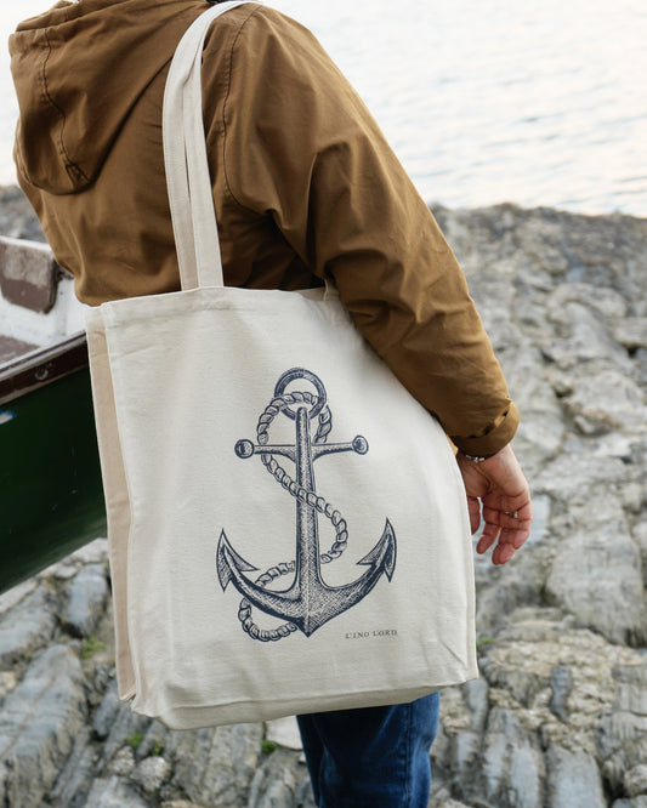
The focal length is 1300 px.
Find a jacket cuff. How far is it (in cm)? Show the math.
Position in the image: (491, 436)
Edge pixels: (461, 450), (518, 419)
Size in pixels = √((518 − 461)² + (450 − 419)²) = 65 px
Physical size ≈ 7.5 cm
Depth = focal length × physical size ÷ size in pixels = 1300 × 7.5 ÷ 65 = 150.0 cm
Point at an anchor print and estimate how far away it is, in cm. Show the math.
Position in the image: (308, 559)
Edge pixels: (301, 368), (301, 630)
Size in pixels = 630 − 368 = 262 px
Physical size ≈ 27.1 cm
Depth = focal length × physical size ÷ size in pixels = 1300 × 27.1 ÷ 262 = 134.5 cm
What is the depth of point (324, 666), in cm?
135.2
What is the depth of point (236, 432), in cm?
132.3
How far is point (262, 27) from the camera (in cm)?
127.9
